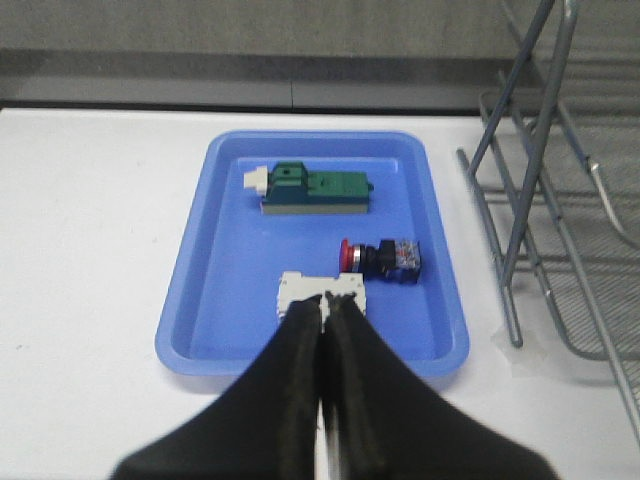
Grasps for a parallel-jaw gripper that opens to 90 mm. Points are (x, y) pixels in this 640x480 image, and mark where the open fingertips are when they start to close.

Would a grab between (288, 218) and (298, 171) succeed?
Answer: Yes

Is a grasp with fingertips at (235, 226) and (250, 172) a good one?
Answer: No

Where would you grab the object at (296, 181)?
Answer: [[322, 222], [328, 168]]

